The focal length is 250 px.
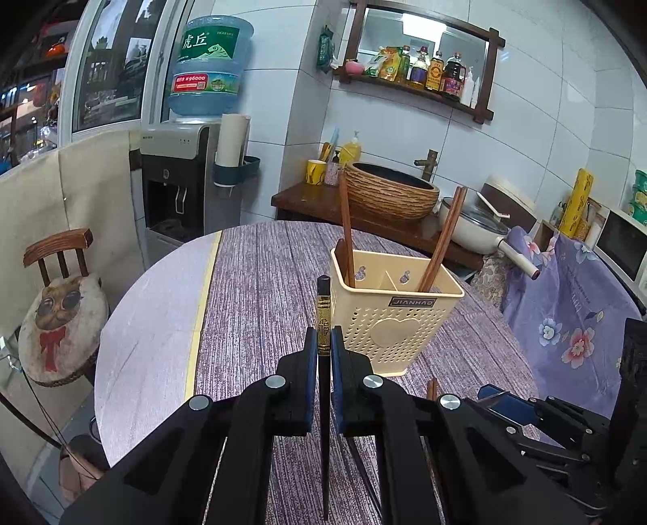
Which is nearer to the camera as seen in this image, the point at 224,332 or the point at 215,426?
the point at 215,426

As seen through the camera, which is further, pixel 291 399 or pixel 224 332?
pixel 224 332

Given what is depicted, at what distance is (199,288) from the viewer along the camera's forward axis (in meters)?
0.374

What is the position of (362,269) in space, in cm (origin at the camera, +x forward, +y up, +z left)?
(27.4, 0.2, -4.2)

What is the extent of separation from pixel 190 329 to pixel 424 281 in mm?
318

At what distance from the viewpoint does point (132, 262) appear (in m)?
0.777

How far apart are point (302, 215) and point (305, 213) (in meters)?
0.054

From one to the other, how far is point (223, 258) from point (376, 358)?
1.107 feet

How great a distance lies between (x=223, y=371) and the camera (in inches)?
10.51

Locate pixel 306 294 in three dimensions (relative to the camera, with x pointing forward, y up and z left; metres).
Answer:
(0.418, -0.040, 0.030)

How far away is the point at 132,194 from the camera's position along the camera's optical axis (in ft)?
2.240

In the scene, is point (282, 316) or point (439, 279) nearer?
point (439, 279)

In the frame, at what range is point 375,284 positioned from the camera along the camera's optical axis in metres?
0.286

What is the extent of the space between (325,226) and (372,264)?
0.412 m

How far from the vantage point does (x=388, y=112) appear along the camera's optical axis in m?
0.947

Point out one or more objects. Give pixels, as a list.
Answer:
- black chopstick (322,307)

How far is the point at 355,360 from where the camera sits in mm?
93

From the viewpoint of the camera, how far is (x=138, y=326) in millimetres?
278
